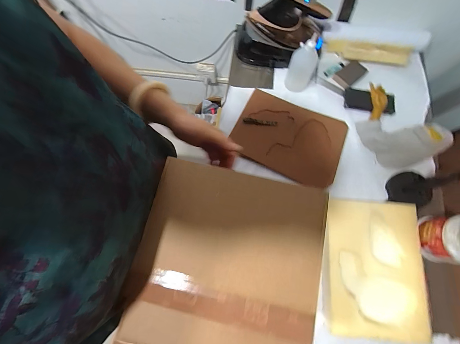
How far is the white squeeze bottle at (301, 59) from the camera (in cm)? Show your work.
Edges: (315, 32), (296, 92)
Physical size ~ 19.2 cm
Size in the image = sqrt((315 - 296)**2 + (92 - 32)**2) = 63 px
Focal length ~ 210 px
Depth = focal length * physical size / size in the image = 210 * 19.2 / 63 = 64.0 cm
